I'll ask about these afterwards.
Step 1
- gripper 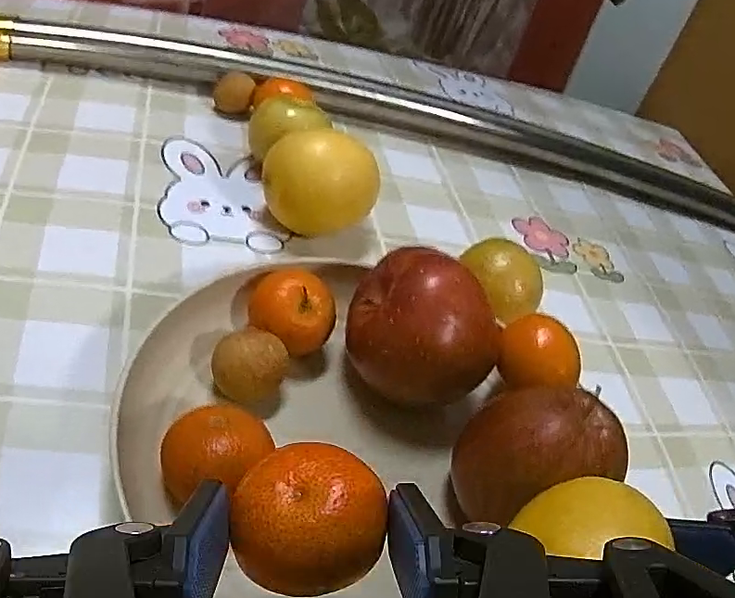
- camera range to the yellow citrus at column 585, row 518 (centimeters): 17.0
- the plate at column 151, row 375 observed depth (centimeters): 23.2
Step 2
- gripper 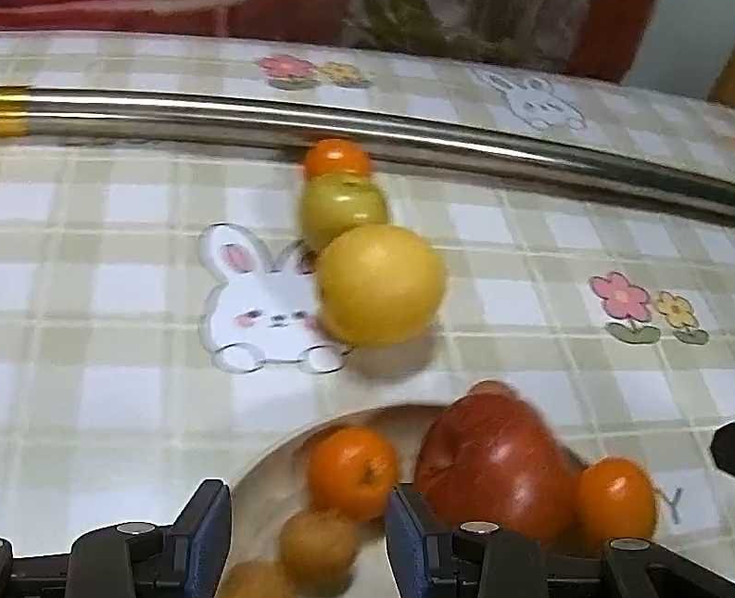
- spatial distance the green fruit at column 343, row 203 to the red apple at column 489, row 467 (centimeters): 15.5
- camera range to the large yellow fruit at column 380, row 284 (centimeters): 29.1
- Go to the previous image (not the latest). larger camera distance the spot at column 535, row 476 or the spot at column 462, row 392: spot at column 462, row 392
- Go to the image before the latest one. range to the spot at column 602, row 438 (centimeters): 22.9
